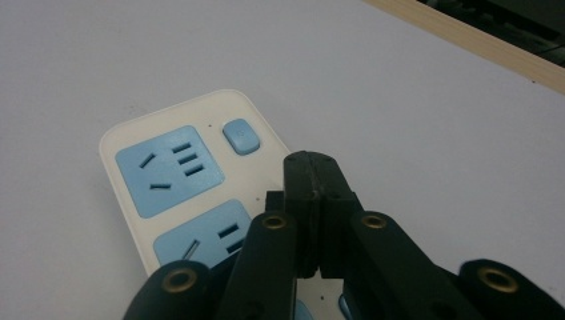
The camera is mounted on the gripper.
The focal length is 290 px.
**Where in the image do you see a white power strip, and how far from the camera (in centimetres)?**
x=175, y=194, 11 cm

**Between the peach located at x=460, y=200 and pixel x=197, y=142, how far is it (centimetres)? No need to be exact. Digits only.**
not in this picture

